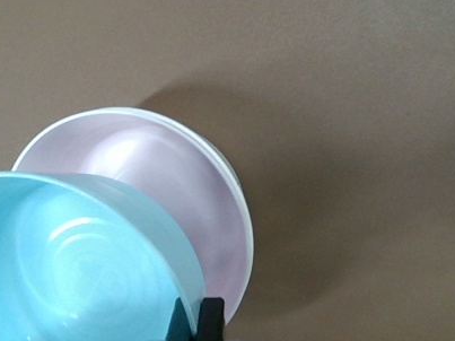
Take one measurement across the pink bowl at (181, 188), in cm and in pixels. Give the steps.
Real size ~ 11.8 cm
Edge pixels: (60, 120), (252, 256)
Size in pixels = sqrt((252 - 60)**2 + (256 - 120)**2) = 235 px
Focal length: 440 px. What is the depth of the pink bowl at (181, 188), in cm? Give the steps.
Distance from the camera = focal length * real size / size in pixels = 440 * 11.8 / 235 = 22.1 cm
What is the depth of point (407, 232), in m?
0.218
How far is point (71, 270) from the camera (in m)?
0.179
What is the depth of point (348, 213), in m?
0.222
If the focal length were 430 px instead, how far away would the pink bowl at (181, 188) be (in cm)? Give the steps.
Distance from the camera = focal length * real size / size in pixels = 430 * 11.8 / 235 = 21.6 cm
